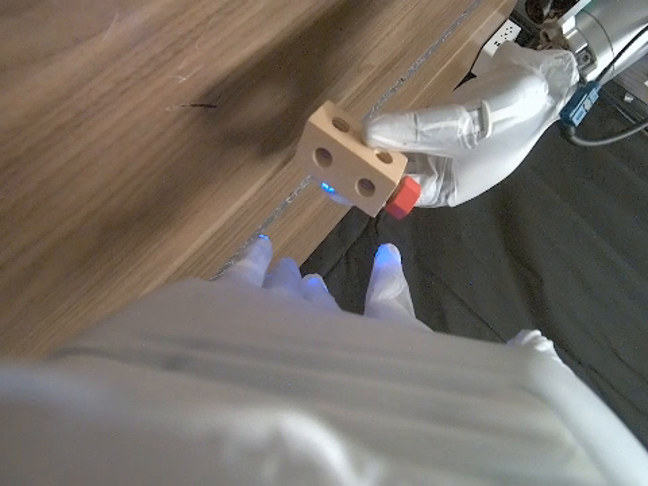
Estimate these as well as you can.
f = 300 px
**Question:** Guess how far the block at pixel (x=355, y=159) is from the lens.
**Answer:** It's 19.0 cm away.

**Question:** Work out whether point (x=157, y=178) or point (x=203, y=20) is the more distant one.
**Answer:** Looks like point (x=157, y=178).

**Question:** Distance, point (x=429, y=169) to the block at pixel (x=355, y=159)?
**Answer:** About 7.9 cm, straight-line.

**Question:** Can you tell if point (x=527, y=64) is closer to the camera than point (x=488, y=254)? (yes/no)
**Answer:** Yes.

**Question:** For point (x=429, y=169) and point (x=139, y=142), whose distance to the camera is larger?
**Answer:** The farther one is point (x=429, y=169).

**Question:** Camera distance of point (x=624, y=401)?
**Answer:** Point (x=624, y=401) sits about 57.3 cm away.

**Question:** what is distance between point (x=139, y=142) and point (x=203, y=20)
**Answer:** The distance is about 7.6 cm.

